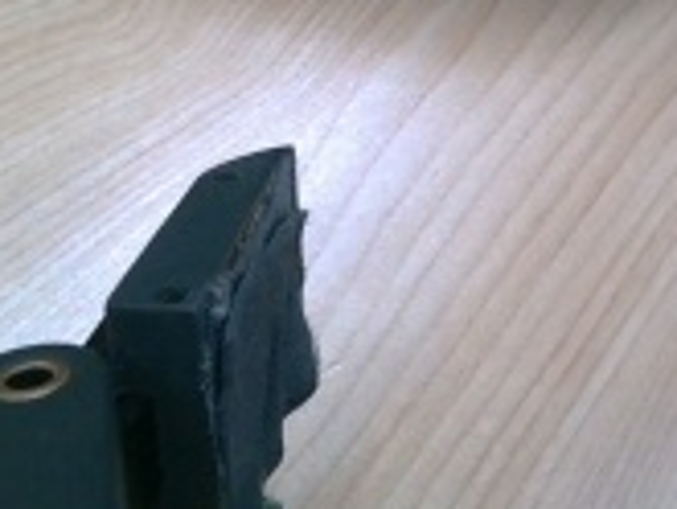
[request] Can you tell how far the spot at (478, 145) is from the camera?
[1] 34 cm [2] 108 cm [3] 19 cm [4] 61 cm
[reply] [3]
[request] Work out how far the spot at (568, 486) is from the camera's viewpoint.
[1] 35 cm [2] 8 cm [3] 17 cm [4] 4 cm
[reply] [3]
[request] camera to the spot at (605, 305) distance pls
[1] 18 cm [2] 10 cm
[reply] [1]
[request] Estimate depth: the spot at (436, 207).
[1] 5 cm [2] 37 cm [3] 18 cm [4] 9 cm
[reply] [3]
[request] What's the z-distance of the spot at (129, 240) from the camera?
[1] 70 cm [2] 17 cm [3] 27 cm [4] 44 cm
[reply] [2]
